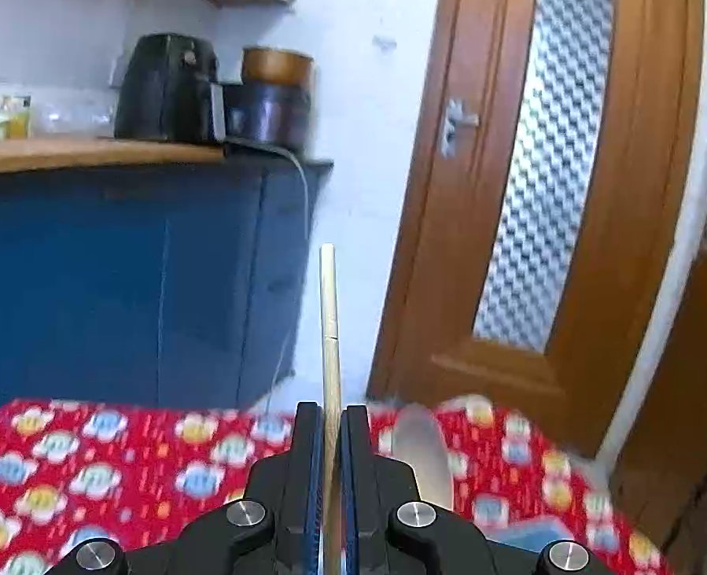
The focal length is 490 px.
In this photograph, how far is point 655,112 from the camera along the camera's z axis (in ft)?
3.958

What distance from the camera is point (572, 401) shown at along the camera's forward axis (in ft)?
4.863

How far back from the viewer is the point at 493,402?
1.569 meters

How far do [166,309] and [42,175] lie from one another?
1.432 ft

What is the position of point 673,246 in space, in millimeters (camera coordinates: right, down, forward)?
(999, -129, 1276)

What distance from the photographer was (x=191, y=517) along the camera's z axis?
1.039 ft

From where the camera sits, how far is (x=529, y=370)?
4.968ft

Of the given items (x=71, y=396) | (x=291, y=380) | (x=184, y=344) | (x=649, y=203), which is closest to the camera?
(x=71, y=396)

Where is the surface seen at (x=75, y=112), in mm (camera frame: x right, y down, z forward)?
(-588, -377, 867)

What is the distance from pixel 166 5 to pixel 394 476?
1612 mm

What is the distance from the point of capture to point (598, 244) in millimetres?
1361

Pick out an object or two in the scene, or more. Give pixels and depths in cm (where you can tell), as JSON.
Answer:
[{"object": "wooden chopstick", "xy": [328, 321]}, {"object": "black appliance", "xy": [169, 87], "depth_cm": 103.2}, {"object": "wooden door", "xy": [550, 147], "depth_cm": 134.9}]

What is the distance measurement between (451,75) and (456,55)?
67mm

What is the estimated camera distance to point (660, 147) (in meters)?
1.226

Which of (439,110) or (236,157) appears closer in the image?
(236,157)

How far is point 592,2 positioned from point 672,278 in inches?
35.18

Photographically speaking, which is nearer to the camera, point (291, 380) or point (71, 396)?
point (71, 396)

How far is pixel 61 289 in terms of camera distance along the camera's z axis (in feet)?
2.138
